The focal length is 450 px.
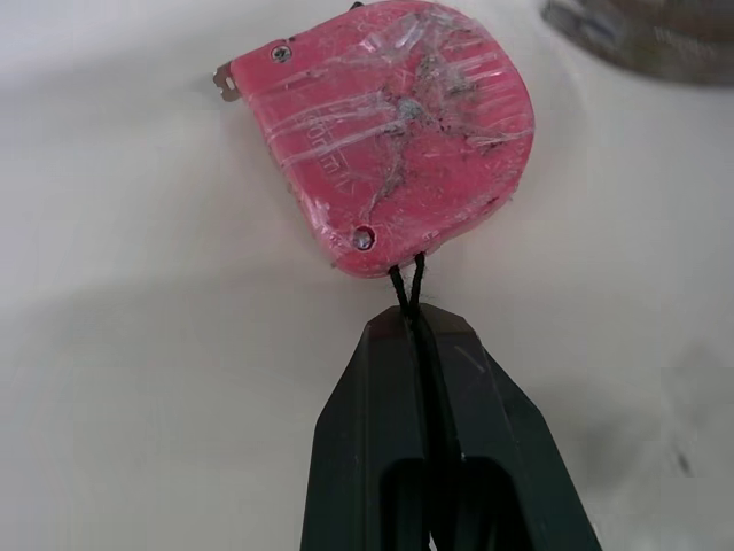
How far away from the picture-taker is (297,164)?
3.71 inches

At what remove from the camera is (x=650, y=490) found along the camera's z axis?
9.7cm

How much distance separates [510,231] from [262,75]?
6.8 centimetres

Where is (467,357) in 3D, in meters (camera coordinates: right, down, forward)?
(0.016, 0.013, 0.073)

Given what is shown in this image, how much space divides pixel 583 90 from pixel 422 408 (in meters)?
0.093

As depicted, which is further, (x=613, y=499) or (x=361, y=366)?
(x=613, y=499)

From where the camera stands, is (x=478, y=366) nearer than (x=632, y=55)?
Yes

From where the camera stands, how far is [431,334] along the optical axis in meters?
0.082

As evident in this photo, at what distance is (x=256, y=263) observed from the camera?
10.4 centimetres

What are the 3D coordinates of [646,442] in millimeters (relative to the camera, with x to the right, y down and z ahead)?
(61, 37, 99)

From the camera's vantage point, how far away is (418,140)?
96 mm

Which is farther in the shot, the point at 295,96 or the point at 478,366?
the point at 295,96

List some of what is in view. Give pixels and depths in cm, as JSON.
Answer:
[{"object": "tape measure", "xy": [396, 131], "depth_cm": 9.6}]

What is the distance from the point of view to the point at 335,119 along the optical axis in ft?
0.316

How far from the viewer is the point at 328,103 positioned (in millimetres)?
97

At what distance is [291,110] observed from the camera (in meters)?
0.097

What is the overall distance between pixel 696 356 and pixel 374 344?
7.6cm
